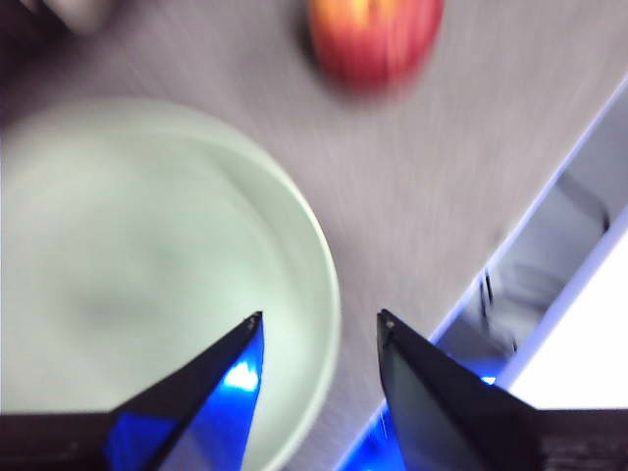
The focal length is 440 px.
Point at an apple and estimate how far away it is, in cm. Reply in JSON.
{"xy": [371, 43], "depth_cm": 22.7}
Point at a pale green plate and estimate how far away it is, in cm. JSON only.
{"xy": [153, 228], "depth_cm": 24.7}
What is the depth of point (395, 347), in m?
0.098
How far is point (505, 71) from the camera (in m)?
0.285
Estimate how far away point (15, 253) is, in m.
0.236
